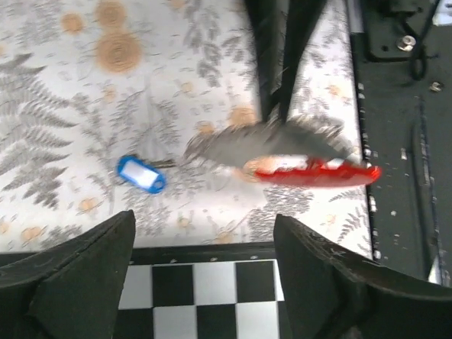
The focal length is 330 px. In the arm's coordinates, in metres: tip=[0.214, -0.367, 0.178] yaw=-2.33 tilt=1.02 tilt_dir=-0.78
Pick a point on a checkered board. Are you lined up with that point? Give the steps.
Checkered board: pixel (201, 314)
Spot straight below the gripper: (199, 227)
Offset right in the image ≈ 0.002 m
Offset up in the image ≈ -0.075 m
Image right, in the arm's axes = (cos(yaw), sin(yaw)) = (cos(-2.33), sin(-2.33)) = (-0.688, -0.725)
Image up, in the arm's axes = (-sin(yaw), cos(yaw)) = (0.725, -0.688)
Move = offset right × image right + offset up × image up = 0.002 × (-0.688, -0.725) + (-0.075) × (0.725, -0.688) = (-0.056, 0.050) m
Target = tip + move = (0.214, -0.367) + (-0.056, 0.050) = (0.158, -0.317) m
Distance to move = √((-0.056)² + 0.050²) = 0.075 m
Lined up (within 0.02 m)? 0.075 ≥ 0.02, so no
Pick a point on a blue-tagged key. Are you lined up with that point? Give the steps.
Blue-tagged key: pixel (138, 171)
Spot straight below the gripper: (199, 227)
Offset right in the image ≈ -0.057 m
Offset up in the image ≈ 0.052 m
Image right, in the arm's axes = (cos(yaw), sin(yaw)) = (cos(-2.33), sin(-2.33)) = (-0.688, -0.725)
Image up, in the arm's axes = (-sin(yaw), cos(yaw)) = (0.725, -0.688)
Move = offset right × image right + offset up × image up = -0.057 × (-0.688, -0.725) + 0.052 × (0.725, -0.688) = (0.077, 0.006) m
Target = tip + move = (0.214, -0.367) + (0.077, 0.006) = (0.291, -0.361) m
Distance to move = √(0.077² + 0.006²) = 0.077 m
Lined up (within 0.02 m)? 0.077 ≥ 0.02, so no
